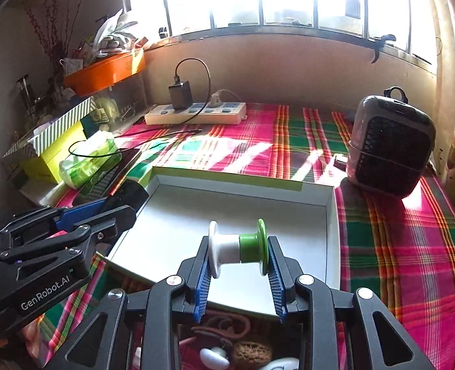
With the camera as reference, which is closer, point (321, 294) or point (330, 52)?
point (321, 294)

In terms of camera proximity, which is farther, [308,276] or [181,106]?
[181,106]

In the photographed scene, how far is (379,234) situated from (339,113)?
361 millimetres

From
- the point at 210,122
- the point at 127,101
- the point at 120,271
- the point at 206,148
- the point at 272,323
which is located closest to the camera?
the point at 272,323

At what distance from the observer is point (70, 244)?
8.3 cm

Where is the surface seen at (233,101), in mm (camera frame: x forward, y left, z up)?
(492, -15, 217)

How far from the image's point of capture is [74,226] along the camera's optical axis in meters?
0.100

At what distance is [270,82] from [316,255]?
459mm

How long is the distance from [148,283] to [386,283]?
0.241 m

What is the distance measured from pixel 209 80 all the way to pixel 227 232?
1.469ft

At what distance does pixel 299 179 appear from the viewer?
0.881 feet

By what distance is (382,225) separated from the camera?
0.626 feet

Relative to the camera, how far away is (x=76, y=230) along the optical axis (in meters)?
0.096

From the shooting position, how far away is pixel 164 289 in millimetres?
70

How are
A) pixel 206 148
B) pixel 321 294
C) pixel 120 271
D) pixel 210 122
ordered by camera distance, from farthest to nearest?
pixel 210 122 → pixel 206 148 → pixel 120 271 → pixel 321 294

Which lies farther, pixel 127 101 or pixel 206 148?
pixel 127 101

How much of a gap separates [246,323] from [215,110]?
15.74 inches

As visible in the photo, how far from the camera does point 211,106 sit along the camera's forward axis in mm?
430

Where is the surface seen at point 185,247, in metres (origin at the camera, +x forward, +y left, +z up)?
(0.207, 0.046, -0.068)

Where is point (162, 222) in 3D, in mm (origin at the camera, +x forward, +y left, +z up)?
(234, 81, -46)

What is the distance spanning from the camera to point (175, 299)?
70 millimetres

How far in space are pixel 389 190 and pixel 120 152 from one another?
45.6 centimetres

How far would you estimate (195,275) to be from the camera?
8.1 centimetres
